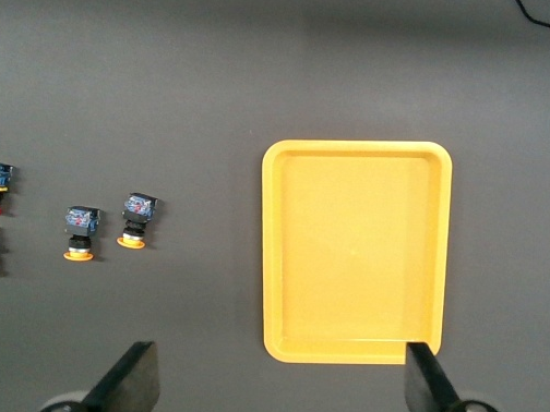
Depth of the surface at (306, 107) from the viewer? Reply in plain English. The surface at (306, 107) sits 608 millimeters from the camera.
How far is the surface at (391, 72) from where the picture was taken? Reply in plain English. The surface at (391, 72) appears at a camera distance of 589 millimeters.
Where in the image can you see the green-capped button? There isn't a green-capped button in this view.
